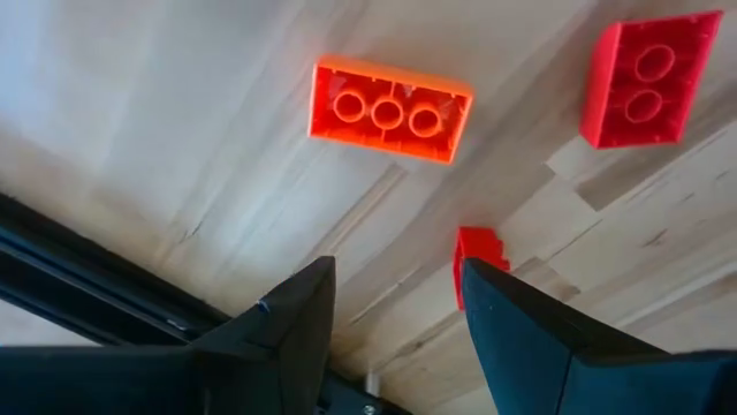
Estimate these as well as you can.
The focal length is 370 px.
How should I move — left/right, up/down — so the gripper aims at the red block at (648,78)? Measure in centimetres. 9.5 right, then 5.5 up
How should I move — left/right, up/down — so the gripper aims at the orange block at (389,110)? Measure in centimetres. 0.2 left, then 4.1 up
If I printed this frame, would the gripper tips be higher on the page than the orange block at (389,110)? no
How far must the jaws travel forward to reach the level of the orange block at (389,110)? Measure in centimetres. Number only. 7.0
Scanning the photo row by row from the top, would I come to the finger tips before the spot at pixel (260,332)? yes
